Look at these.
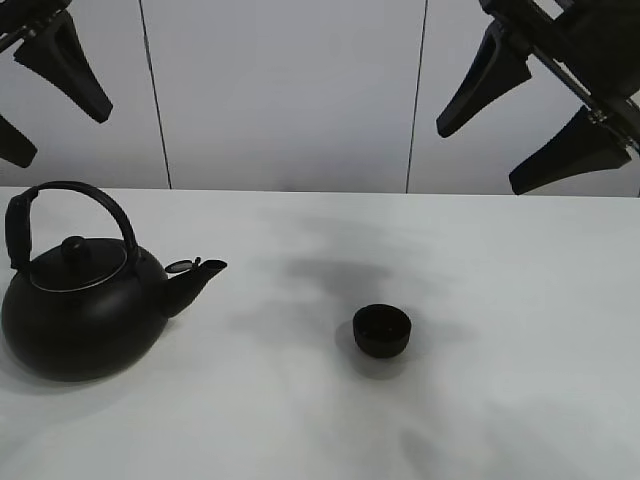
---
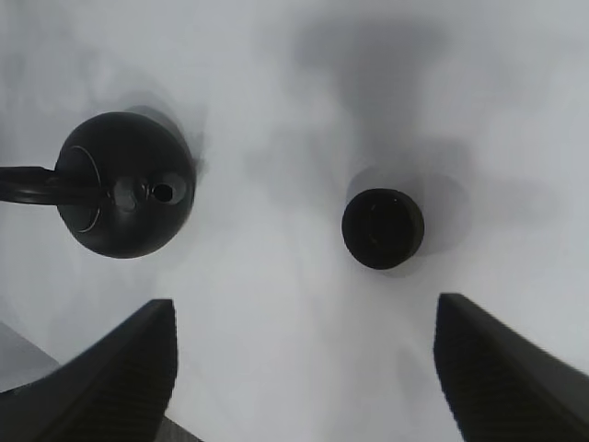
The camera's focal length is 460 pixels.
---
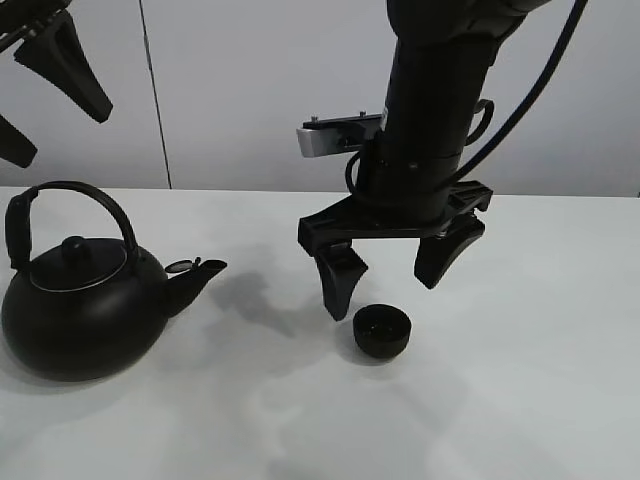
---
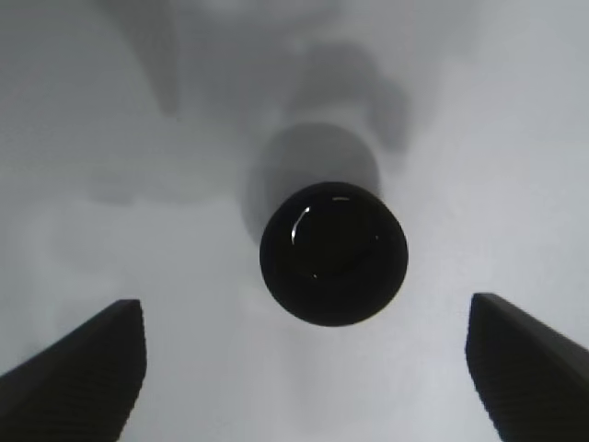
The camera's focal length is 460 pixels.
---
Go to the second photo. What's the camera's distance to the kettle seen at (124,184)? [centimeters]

Around 34.3 centimeters.

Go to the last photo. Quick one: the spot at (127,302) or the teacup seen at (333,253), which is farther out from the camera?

the teacup seen at (333,253)

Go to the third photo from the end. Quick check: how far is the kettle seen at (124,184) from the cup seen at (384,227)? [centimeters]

The distance is about 19.2 centimeters.

